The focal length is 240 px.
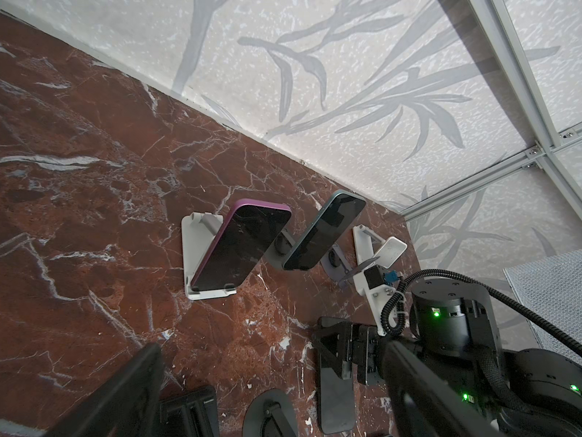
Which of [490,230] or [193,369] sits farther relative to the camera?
[490,230]

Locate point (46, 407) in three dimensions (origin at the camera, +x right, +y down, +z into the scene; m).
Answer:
(-0.209, 0.151, 0.194)

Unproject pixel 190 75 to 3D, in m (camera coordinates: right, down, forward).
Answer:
(-0.184, -0.243, 0.432)

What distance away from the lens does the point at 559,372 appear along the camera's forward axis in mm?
240

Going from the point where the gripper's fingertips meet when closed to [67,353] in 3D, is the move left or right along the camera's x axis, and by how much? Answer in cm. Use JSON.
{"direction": "left", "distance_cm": 20.2}

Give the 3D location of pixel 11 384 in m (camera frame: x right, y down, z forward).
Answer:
(-0.232, 0.128, 0.186)

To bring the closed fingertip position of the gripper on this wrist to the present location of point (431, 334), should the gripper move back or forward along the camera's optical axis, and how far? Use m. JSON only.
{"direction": "forward", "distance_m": 0.177}

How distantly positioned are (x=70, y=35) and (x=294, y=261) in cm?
47.5

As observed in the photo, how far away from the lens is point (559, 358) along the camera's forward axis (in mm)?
255

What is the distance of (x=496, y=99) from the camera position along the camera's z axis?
1.837 feet

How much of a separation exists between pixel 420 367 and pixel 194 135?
1.427 feet

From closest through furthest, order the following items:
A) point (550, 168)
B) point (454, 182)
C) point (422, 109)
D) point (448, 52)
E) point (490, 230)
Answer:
point (448, 52), point (422, 109), point (550, 168), point (490, 230), point (454, 182)

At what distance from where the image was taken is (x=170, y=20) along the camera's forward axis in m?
0.362

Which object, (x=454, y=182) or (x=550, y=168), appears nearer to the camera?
(x=550, y=168)

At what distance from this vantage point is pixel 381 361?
0.327 m

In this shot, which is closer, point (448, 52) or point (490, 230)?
point (448, 52)

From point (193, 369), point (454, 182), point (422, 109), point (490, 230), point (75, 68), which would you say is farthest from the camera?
point (454, 182)

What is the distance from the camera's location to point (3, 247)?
211 millimetres

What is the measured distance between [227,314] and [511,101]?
0.710m

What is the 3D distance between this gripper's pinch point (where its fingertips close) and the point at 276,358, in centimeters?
29.3

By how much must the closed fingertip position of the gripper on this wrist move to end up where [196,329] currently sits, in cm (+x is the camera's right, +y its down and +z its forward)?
(-11.1, 7.8, 20.3)

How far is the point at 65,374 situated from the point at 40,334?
0.041m

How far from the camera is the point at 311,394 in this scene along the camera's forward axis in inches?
14.41

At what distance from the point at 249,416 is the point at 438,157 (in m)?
0.718

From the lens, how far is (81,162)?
11.15 inches

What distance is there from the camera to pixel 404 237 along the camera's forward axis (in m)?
0.815

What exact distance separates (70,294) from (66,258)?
35 mm
